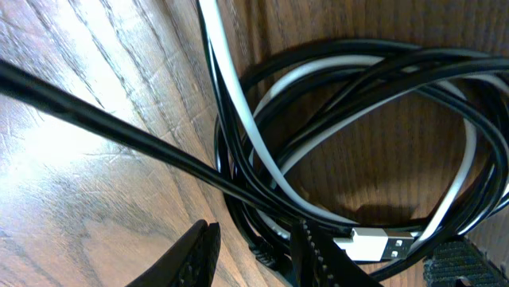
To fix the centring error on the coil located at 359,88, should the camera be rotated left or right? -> right
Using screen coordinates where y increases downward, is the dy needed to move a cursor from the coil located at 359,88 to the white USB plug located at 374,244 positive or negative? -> positive
